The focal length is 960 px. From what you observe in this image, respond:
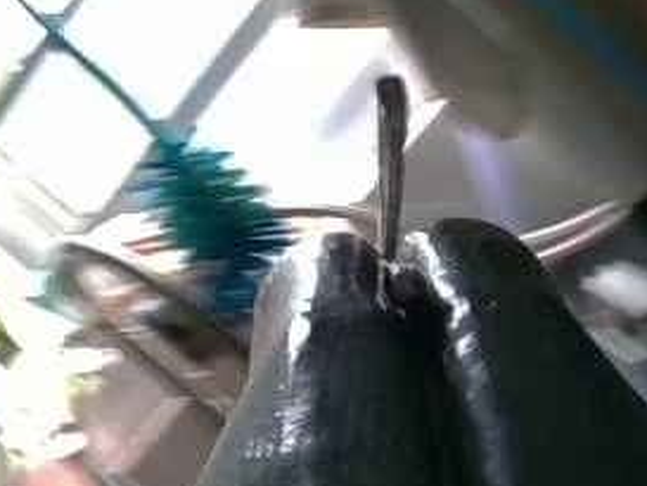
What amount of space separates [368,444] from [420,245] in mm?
30

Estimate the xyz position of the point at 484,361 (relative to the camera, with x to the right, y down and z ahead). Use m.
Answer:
(0.012, 0.009, 0.069)

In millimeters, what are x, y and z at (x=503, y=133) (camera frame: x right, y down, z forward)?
(79, -47, 424)

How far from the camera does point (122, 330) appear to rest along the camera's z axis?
1.918 ft

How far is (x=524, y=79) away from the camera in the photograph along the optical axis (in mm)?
412

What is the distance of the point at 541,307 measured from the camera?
0.248 feet

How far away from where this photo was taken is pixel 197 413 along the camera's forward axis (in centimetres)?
58.8

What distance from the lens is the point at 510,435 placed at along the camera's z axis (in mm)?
63

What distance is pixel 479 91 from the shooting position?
0.420 m

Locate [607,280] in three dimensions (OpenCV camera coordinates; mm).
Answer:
(134, 19, 450)

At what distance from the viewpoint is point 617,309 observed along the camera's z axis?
0.424 m

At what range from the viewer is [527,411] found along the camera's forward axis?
0.064m

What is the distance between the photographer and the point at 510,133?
42.3 cm
